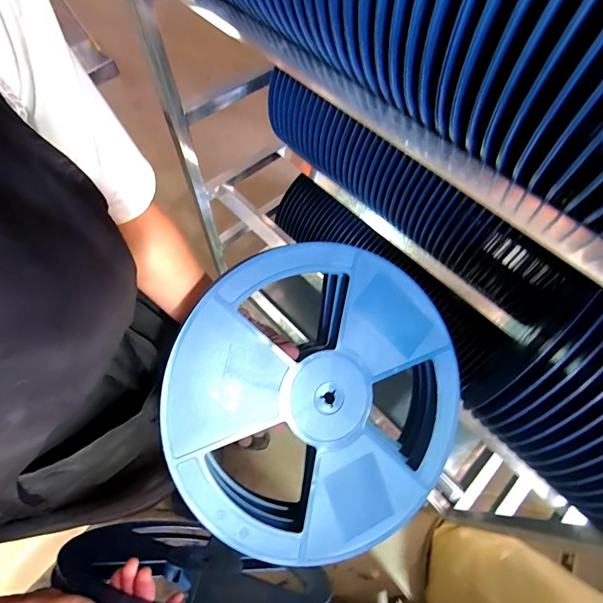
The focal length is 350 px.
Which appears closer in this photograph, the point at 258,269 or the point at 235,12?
the point at 258,269

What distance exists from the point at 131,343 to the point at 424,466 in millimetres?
357

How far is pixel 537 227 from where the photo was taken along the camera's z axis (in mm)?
336

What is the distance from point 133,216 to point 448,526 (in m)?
1.123

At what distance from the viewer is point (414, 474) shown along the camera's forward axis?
39.3cm

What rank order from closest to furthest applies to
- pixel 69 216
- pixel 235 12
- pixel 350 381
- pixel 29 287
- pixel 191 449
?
pixel 29 287 < pixel 69 216 < pixel 191 449 < pixel 350 381 < pixel 235 12

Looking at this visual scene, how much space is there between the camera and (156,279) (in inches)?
14.83

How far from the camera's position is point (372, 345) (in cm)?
39.6

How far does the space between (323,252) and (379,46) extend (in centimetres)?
19.6

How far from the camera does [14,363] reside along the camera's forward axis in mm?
216

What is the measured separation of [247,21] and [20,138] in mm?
413

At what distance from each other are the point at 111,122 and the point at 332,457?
36.9 cm

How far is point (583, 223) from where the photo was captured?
310mm

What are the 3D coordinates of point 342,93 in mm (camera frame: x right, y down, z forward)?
(50, -249, 427)

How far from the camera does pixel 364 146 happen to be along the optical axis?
685 millimetres

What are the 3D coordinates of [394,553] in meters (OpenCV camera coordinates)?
(0.279, 0.757, 1.042)

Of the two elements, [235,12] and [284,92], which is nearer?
[235,12]

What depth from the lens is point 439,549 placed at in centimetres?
93.4

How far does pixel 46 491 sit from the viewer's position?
363 millimetres

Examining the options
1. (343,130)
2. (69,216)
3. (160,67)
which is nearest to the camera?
(69,216)

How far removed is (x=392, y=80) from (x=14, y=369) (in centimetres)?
39.6

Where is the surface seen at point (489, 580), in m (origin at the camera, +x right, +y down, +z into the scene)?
(0.428, 0.636, 0.793)

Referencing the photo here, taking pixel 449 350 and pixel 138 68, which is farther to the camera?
pixel 138 68
